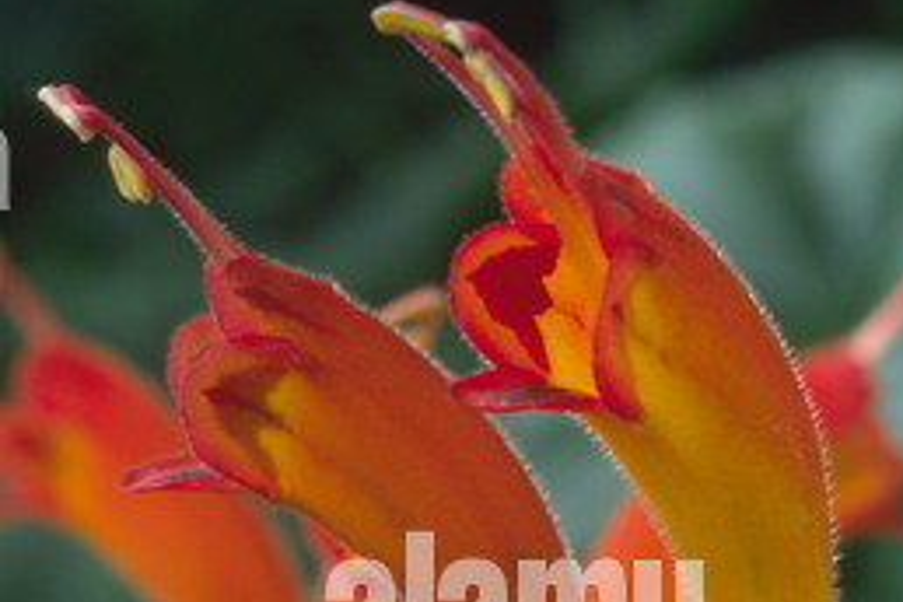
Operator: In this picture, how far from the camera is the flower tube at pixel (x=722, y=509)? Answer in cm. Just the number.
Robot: 18.0
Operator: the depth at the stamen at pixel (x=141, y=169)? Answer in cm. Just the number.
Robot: 18.0
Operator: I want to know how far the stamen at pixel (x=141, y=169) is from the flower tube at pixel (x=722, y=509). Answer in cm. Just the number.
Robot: 3.5
